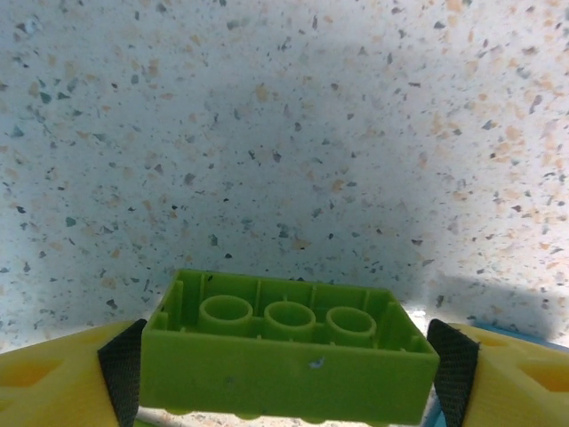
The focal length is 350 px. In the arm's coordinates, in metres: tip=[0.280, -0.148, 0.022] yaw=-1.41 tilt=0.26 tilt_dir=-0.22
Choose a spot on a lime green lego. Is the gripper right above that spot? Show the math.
Lime green lego: pixel (289, 342)
Spot straight below the gripper: (289, 340)
Error right in the image ~ -0.001 m
Error up in the image ~ 0.010 m
Image right, in the arm's axes = (cos(yaw), sin(yaw)) = (cos(-1.41), sin(-1.41)) = (0.160, -0.987)
Image up, in the arm's axes = (-sin(yaw), cos(yaw)) = (0.987, 0.160)
Move = error right * image right + error up * image up = -0.001 * (0.160, -0.987) + 0.010 * (0.987, 0.160) = (0.010, 0.003) m
Target = tip + move = (0.280, -0.148) + (0.010, 0.003) = (0.290, -0.145) m
Distance to move = sqrt(0.010**2 + 0.003**2) = 0.010 m
Lined up (within 0.02 m)? 0.010 < 0.02, so yes
